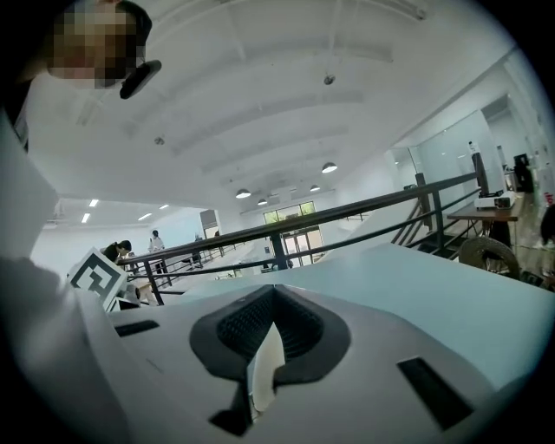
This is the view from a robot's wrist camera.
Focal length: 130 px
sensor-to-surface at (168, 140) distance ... 2.5 metres
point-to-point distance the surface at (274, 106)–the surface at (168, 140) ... 2.8 metres
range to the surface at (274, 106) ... 2.7 metres
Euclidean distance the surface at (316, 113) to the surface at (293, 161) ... 2.6 metres
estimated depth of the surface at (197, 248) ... 0.9 metres
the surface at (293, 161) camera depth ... 5.6 metres
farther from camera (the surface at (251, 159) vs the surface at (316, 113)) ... the surface at (251, 159)
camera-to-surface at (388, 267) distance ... 0.4 metres
